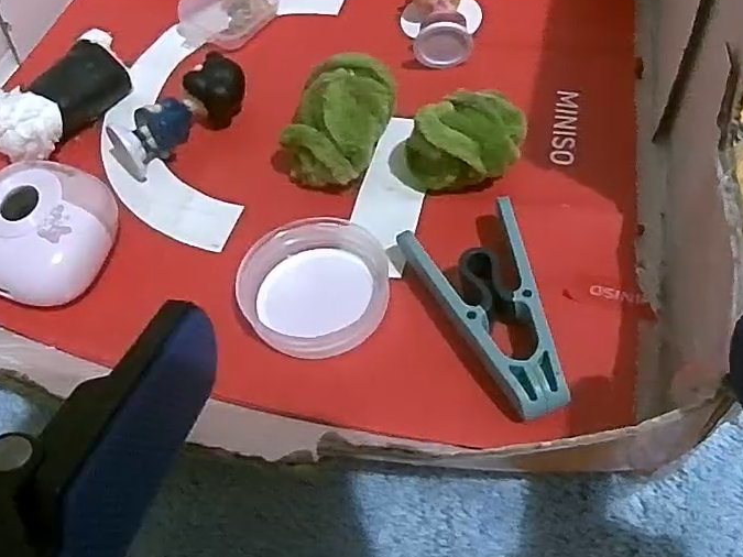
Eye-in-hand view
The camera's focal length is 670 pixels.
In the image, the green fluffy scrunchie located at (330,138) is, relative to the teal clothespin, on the left.
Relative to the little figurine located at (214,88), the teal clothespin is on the right in the image.
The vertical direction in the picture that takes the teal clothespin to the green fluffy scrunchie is up.
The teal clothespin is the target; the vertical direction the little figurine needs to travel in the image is down.
